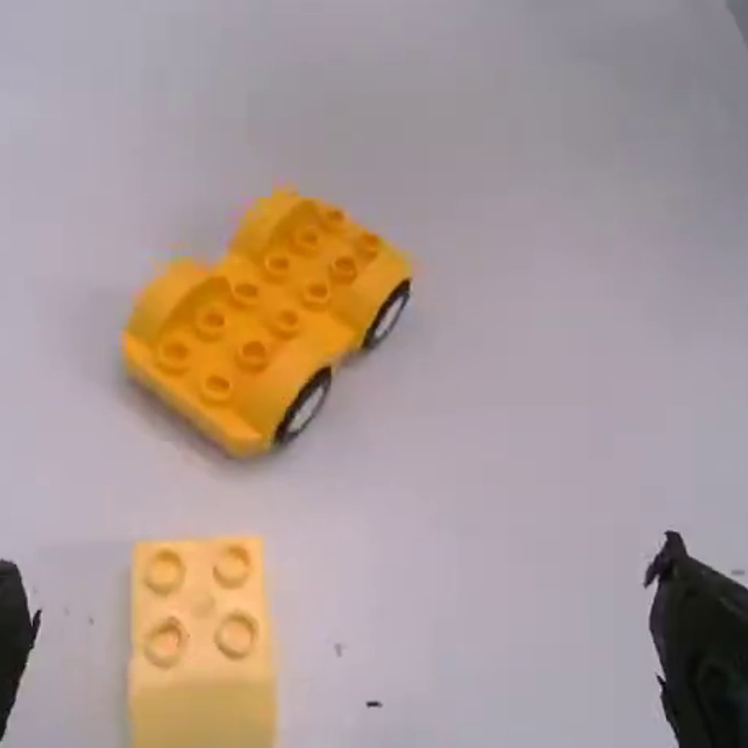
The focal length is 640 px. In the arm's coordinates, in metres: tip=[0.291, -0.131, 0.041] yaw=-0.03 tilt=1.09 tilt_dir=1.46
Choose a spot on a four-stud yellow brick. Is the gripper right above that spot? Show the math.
Four-stud yellow brick: pixel (202, 640)
Where the gripper would land: (294, 688)
Gap right in the image: about -0.023 m
Gap up in the image: about 0.006 m
Image right, in the arm's axes = (cos(yaw), sin(yaw)) = (cos(-0.03), sin(-0.03)) = (1.000, -0.030)
Image up, in the arm's axes = (-sin(yaw), cos(yaw)) = (0.030, 1.000)
Move = gap right * image right + gap up * image up = -0.023 * (1.000, -0.030) + 0.006 * (0.030, 1.000) = (-0.023, 0.007) m
Goal = tip + move = (0.291, -0.131) + (-0.023, 0.007) = (0.268, -0.124) m
Length of the move = sqrt((-0.023)^2 + 0.007^2) = 0.024 m
Lined up (within 0.02 m)? 0.024 >= 0.02, so no
